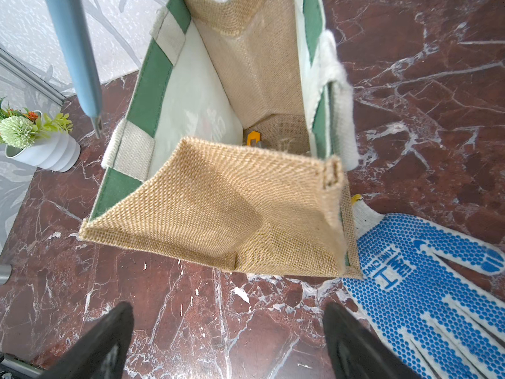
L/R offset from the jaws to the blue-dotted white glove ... 22 cm to the right
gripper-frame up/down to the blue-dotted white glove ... 12 cm down
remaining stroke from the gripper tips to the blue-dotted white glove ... 9 cm
